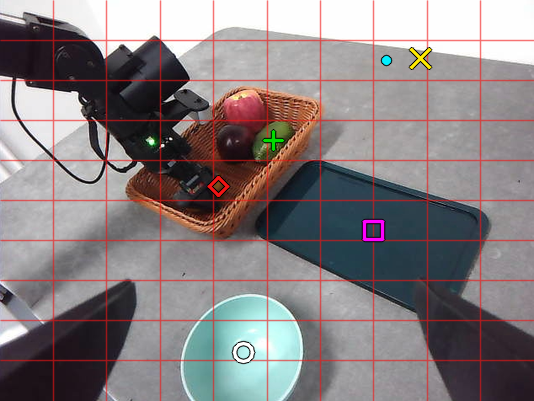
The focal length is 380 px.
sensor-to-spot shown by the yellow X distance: 73 cm.
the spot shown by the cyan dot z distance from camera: 75 cm.
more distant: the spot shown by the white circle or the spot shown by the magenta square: The spot shown by the magenta square.
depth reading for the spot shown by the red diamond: 55 cm.
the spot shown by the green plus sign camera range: 57 cm.
